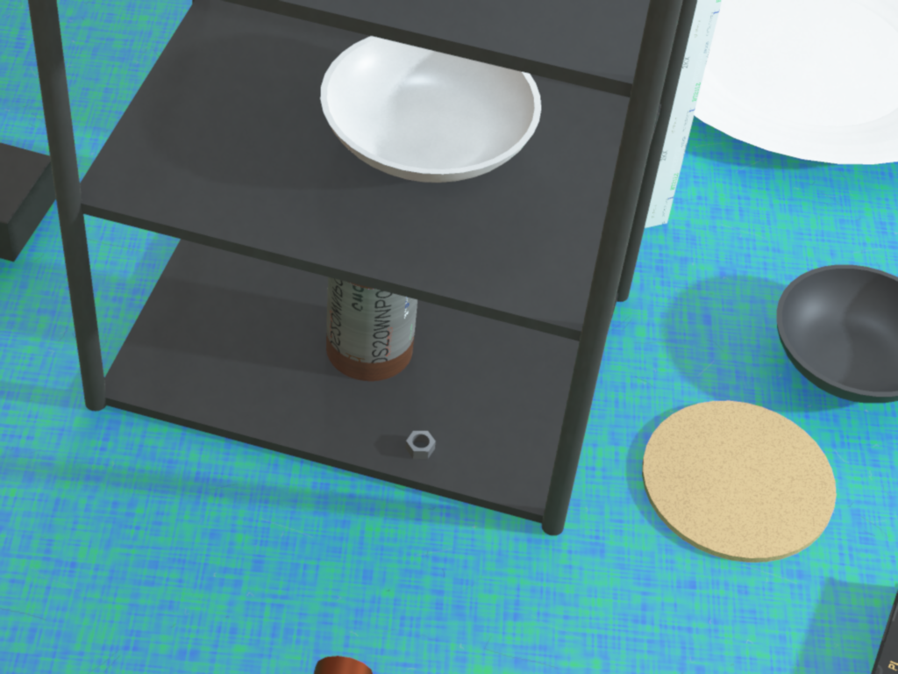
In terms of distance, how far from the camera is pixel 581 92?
2.682ft

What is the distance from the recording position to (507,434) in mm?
849

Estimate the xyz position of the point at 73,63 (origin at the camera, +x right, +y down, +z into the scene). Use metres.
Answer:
(-0.232, -0.168, 1.022)

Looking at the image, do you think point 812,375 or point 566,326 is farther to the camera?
point 812,375

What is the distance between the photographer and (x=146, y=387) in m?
0.851

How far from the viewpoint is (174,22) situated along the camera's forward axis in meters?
1.055

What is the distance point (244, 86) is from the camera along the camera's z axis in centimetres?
80.1

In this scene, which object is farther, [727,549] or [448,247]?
[727,549]

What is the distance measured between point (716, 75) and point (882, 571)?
0.371m

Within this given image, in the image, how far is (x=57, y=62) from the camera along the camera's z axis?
67.7cm

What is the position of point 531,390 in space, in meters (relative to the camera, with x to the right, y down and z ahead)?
(0.043, 0.028, 0.870)

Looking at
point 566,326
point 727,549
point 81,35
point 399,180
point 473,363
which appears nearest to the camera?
point 566,326

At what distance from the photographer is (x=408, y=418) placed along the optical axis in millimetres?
851

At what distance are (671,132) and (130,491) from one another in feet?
1.146

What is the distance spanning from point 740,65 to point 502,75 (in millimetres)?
317

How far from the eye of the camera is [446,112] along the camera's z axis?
79.4cm

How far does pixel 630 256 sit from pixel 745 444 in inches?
4.72
